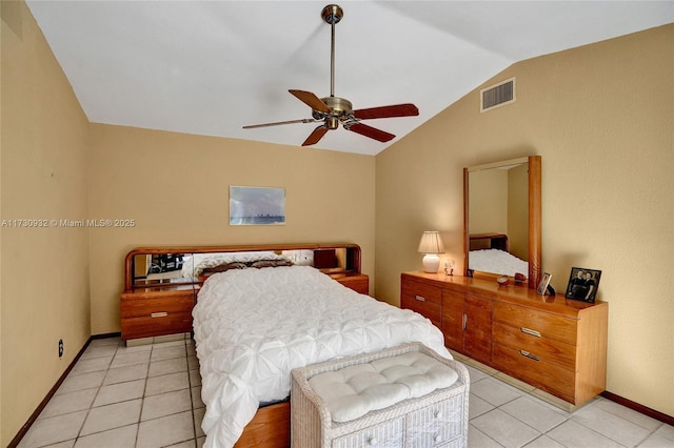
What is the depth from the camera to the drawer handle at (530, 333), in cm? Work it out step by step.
Opposite edges: (520, 329), (541, 335)
Real size parallel to the image plane ~ 18.1 cm
Size in the image = sqrt((541 - 520)**2 + (335 - 329)**2) = 22 px
Focal length ~ 330 px
Depth = focal length * real size / size in the image = 330 * 18.1 / 22 = 271.5 cm
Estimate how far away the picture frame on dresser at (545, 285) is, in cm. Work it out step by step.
Opposite edges: (546, 272), (540, 295)
Real size parallel to the image plane ~ 20.5 cm
Size in the image = sqrt((546 - 540)**2 + (295 - 272)**2) = 24 px
Depth = focal length * real size / size in the image = 330 * 20.5 / 24 = 281.9 cm
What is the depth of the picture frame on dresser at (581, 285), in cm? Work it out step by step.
Opposite edges: (586, 268), (578, 301)
Real size parallel to the image plane ~ 27.2 cm
Size in the image = sqrt((586 - 578)**2 + (301 - 268)**2) = 34 px
Depth = focal length * real size / size in the image = 330 * 27.2 / 34 = 264.0 cm
